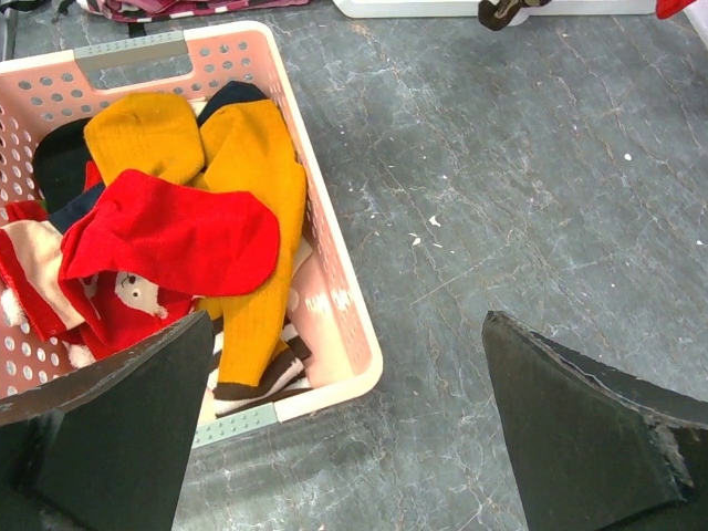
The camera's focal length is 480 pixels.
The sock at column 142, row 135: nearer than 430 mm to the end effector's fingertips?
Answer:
yes
